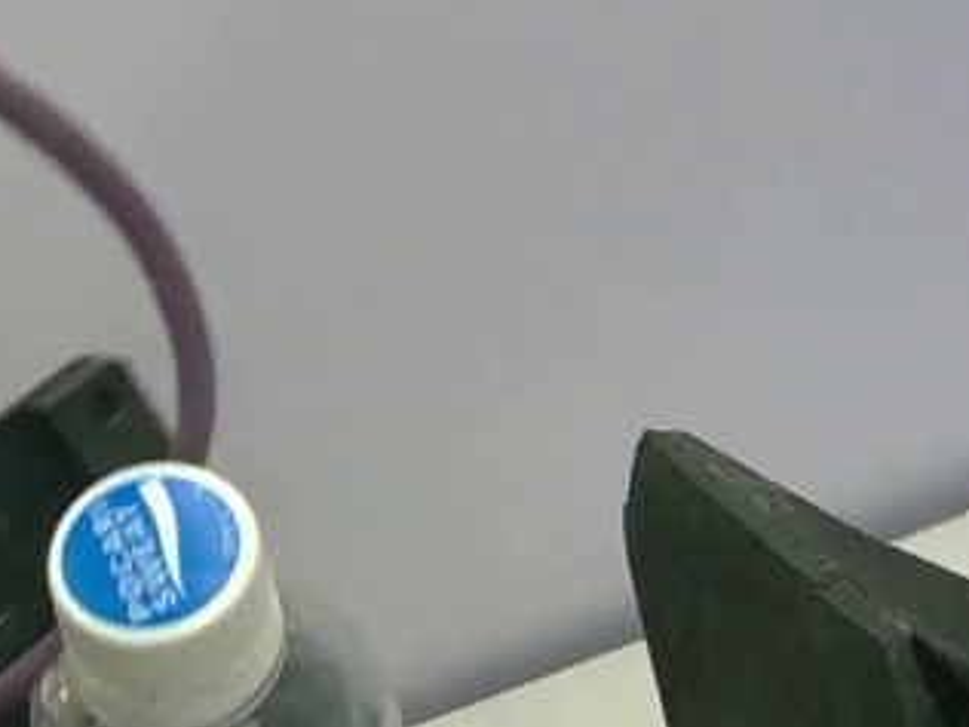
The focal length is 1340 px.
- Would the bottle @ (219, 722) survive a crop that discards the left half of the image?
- No.
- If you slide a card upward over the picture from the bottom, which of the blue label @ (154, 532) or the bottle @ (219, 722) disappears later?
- The blue label.
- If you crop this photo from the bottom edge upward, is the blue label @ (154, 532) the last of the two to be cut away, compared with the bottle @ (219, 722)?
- Yes.
